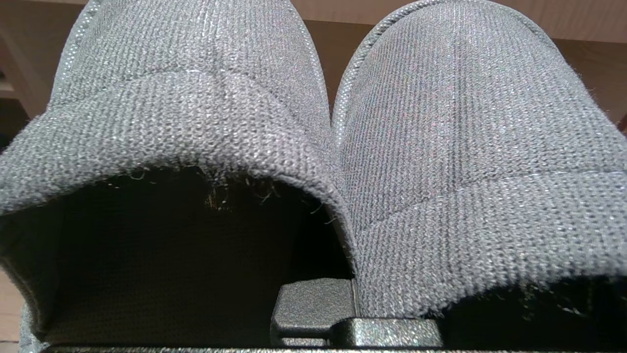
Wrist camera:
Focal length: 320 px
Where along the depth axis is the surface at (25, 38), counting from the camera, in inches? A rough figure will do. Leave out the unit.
23

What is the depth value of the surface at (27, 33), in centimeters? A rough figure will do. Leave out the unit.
60

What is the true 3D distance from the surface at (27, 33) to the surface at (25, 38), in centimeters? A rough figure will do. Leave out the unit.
1

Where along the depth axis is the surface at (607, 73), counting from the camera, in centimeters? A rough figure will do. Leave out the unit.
63

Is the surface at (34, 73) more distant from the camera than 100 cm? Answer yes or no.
no

